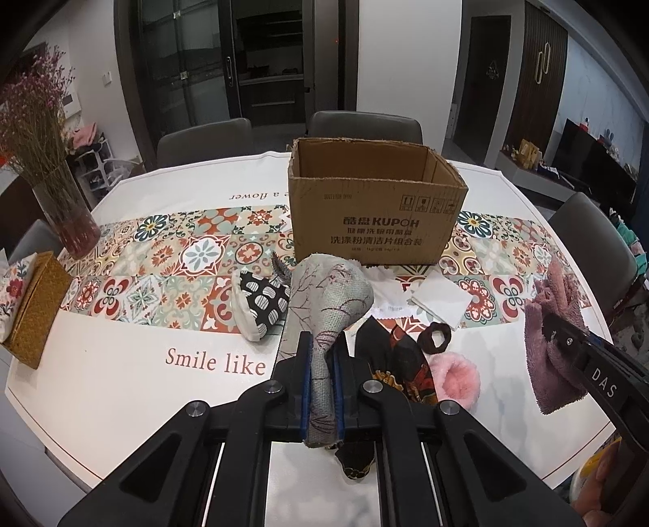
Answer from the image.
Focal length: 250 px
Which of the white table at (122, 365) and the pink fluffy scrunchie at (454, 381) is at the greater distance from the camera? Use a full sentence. In this photo, of the white table at (122, 365) and the pink fluffy scrunchie at (454, 381), the more distant one is the white table.
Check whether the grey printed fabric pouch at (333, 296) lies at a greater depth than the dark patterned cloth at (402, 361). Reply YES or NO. NO
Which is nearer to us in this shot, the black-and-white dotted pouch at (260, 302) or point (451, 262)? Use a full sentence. Looking at the black-and-white dotted pouch at (260, 302) and point (451, 262), what sits nearer the lens is the black-and-white dotted pouch at (260, 302).
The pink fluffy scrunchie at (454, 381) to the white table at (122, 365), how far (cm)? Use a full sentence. The pink fluffy scrunchie at (454, 381) and the white table at (122, 365) are 46 centimetres apart.
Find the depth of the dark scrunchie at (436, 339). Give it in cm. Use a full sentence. The dark scrunchie at (436, 339) lies at roughly 31 centimetres from the camera.
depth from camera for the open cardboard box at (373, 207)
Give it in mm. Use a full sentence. The estimated depth of the open cardboard box at (373, 207) from the camera is 302 millimetres.
